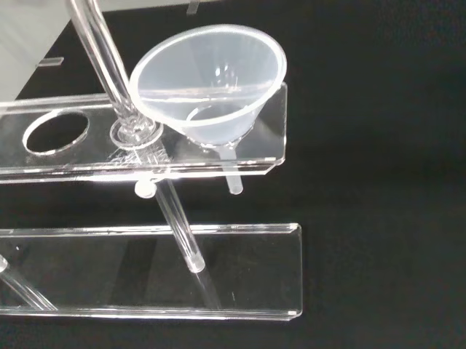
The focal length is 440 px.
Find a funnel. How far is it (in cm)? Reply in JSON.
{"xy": [204, 83], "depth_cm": 28.8}
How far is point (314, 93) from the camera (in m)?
0.582
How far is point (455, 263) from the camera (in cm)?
39.4
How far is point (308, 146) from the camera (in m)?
0.518
